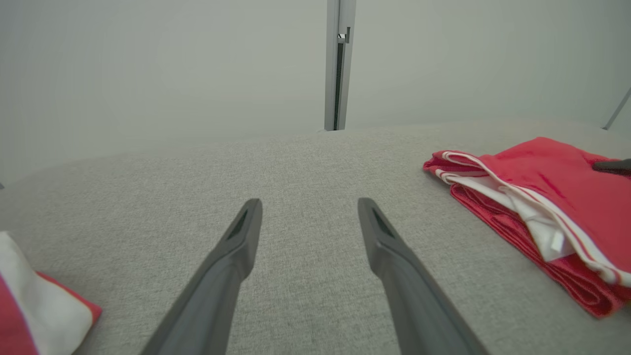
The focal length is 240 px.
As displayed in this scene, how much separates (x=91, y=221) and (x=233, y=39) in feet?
1.660

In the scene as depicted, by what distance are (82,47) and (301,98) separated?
50.4 cm

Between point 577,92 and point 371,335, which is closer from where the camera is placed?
point 371,335

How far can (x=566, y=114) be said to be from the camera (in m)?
0.823

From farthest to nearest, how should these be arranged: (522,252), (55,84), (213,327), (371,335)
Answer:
(55,84) → (522,252) → (371,335) → (213,327)

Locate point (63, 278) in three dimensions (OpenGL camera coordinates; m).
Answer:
(-0.185, -0.067, -0.168)

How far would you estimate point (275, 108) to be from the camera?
0.665 meters

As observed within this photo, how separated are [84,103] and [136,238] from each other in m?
0.602

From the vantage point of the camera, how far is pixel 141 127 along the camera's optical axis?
62.1cm

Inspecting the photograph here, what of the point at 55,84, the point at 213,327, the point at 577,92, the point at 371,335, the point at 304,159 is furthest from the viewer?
the point at 577,92

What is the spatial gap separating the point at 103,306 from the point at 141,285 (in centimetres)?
2.4

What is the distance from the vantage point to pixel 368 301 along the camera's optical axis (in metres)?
0.153

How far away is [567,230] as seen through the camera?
0.504 ft

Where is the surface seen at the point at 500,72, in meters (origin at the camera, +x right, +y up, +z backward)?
(0.554, 0.348, -0.702)

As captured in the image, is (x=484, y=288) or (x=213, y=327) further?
(x=484, y=288)

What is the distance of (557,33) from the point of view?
0.649 metres

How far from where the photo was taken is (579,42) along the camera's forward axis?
67.2 centimetres

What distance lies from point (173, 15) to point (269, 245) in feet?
1.935

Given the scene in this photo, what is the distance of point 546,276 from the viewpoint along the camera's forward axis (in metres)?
0.165

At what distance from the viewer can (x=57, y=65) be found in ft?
1.663

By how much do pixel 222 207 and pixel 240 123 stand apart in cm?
49.7

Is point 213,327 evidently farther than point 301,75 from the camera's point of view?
No

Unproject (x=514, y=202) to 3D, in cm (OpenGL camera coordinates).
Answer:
(15.9, -1.2, -18.7)
